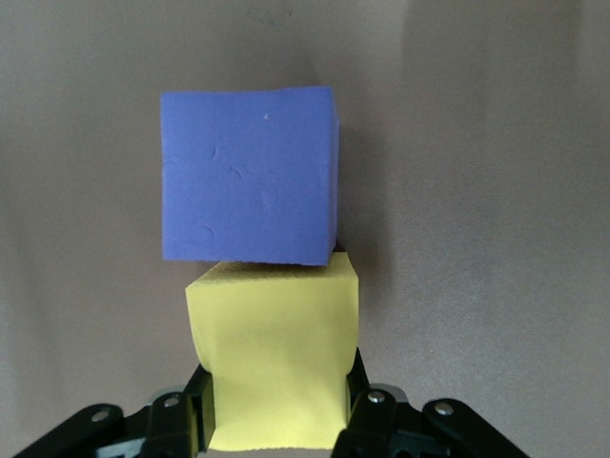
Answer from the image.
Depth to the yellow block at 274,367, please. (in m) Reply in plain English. Along the camera's viewing axis, the yellow block at 274,367 is 0.13 m out.
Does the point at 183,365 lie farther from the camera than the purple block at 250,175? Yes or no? yes
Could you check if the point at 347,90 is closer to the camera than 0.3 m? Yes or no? yes
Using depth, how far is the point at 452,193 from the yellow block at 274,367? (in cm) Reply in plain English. distance from the point at 452,193 to the yellow block at 274,367 is roughly 12 cm
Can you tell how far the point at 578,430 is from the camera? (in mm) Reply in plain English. In camera coordinates, the point at 578,430 has a depth of 180 mm.
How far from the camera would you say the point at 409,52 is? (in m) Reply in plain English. Along the camera's viewing axis, the point at 409,52 is 0.17 m out.
